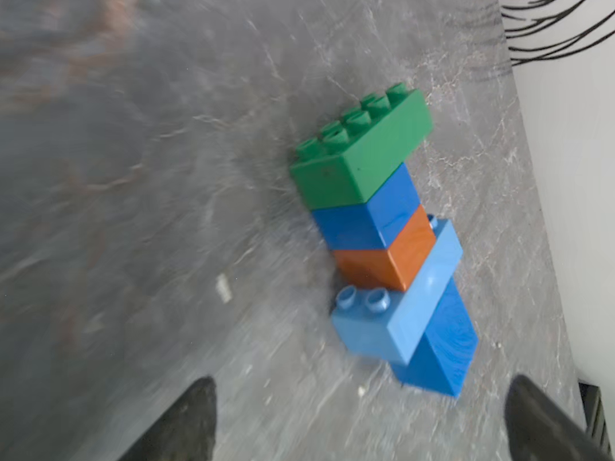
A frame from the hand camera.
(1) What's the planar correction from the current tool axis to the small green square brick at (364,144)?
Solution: Right 0.002 meters, then up 0.033 meters
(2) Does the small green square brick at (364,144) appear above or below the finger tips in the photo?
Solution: Above
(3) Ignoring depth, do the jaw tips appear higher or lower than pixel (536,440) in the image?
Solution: Higher
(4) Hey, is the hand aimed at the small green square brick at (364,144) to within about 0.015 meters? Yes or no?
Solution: No
